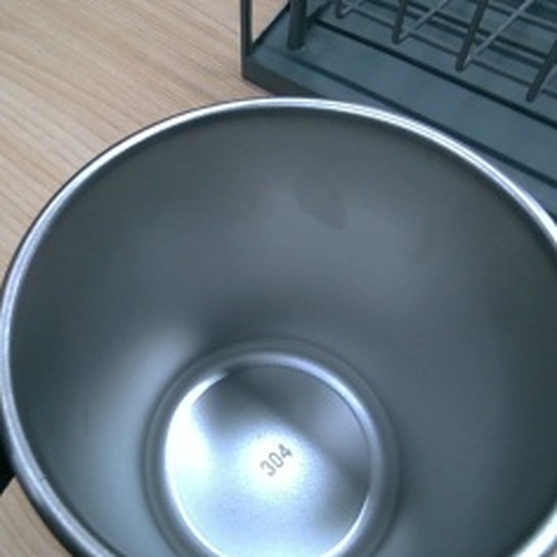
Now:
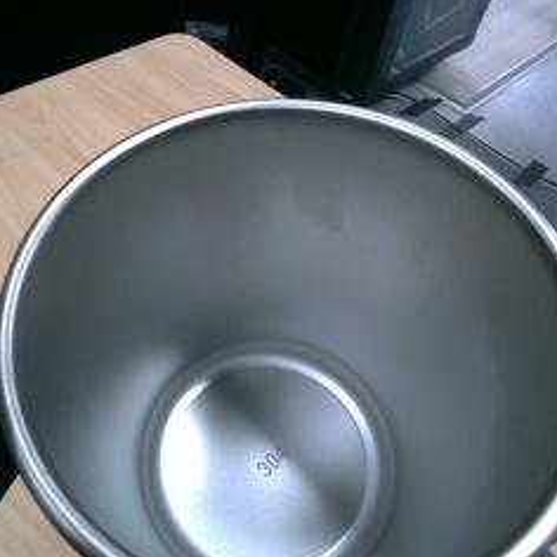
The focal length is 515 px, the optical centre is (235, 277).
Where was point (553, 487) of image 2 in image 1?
on the gripper
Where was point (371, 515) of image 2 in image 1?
moved
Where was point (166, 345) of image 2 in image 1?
moved
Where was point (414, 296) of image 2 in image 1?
moved
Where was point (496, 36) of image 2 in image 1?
out of view
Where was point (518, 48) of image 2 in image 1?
out of view
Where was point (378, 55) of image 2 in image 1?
out of view
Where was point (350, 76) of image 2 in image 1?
out of view
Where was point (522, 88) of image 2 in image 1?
out of view
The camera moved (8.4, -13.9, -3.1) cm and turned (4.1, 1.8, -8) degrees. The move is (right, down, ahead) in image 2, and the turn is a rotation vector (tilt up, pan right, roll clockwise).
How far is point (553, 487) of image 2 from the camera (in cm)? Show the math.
Same point in image 1: it moves with the camera, so can't triangulate
Estimated depth ~ 6.3 cm
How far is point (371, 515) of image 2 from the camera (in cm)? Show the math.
Same point in image 1: it moved, so can't triangulate
Estimated depth ~ 9.4 cm
